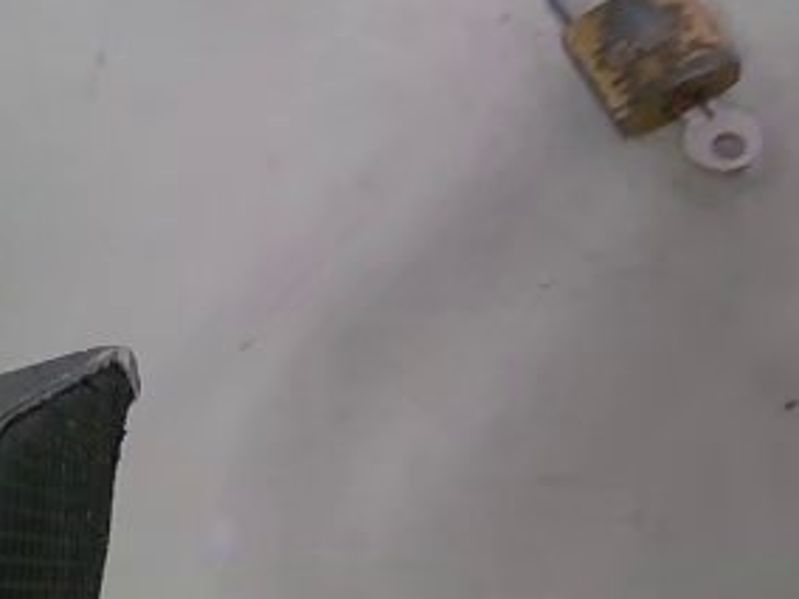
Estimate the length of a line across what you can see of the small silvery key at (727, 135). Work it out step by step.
Actual span ≈ 1.2 cm
Endpoints: (687, 156), (755, 122)
Apparent span = √((755 - 687)² + (156 - 122)²) = 76 px
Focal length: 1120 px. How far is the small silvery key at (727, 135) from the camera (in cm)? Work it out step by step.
Distance = focal length × actual span / apparent span = 1120 × 1.2 / 76 = 17.7 cm
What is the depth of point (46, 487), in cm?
7.9
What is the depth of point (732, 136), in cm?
17.4
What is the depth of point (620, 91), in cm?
18.0
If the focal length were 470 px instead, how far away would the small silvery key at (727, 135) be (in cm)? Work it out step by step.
Distance = focal length × actual span / apparent span = 470 × 1.2 / 76 = 7.4 cm
